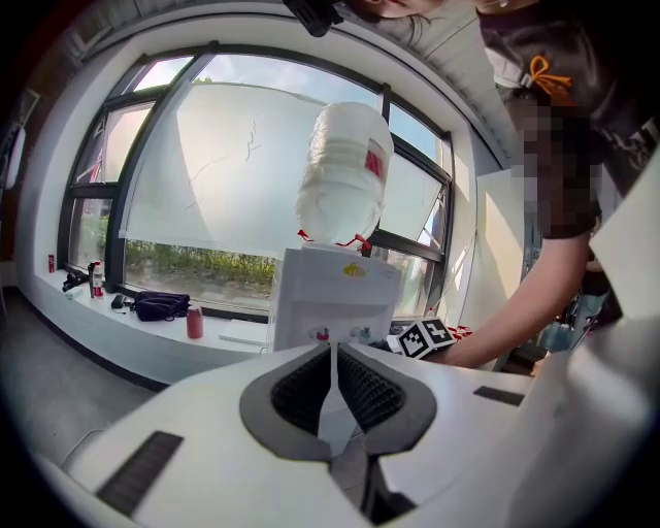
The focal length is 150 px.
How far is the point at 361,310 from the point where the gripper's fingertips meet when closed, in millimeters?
258

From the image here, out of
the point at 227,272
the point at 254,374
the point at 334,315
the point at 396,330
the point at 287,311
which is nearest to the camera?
the point at 254,374

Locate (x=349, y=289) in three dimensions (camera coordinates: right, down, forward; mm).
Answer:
(35, 50, 323)

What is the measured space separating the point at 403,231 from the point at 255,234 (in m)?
1.094

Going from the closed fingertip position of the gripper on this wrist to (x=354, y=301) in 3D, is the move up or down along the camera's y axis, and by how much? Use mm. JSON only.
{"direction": "down", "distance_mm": 26}

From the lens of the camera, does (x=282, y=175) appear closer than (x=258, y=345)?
No

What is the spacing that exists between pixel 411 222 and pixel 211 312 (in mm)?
1576

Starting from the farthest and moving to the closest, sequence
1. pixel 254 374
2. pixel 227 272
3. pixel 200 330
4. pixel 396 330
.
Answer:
pixel 396 330 > pixel 227 272 > pixel 200 330 > pixel 254 374

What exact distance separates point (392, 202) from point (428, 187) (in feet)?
1.714

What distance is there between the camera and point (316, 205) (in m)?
0.352

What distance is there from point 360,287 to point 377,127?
46.6cm

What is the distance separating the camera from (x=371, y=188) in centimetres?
37.0

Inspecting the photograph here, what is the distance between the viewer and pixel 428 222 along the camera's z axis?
1332mm

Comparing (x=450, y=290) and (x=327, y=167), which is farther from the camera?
(x=450, y=290)

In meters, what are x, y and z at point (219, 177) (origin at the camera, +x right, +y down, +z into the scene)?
(-0.681, -0.527, 0.743)

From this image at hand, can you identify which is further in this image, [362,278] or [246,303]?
[246,303]

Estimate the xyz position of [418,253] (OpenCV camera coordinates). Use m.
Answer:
(0.720, -0.103, 1.214)

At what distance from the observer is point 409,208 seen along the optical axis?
46.90 inches

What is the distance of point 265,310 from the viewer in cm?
89.0

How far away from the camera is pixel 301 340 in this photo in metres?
0.307

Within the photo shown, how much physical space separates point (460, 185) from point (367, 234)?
1579mm

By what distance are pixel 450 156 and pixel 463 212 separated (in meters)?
0.712

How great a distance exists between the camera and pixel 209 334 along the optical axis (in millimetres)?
583

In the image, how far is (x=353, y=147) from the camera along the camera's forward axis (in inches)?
13.31

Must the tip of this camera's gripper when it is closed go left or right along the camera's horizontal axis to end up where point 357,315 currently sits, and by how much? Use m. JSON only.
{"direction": "right", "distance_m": 0.051}

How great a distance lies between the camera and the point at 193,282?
2.561 ft

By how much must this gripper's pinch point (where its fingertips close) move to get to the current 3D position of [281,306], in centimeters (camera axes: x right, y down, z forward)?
(-10.3, 2.3, 16.6)
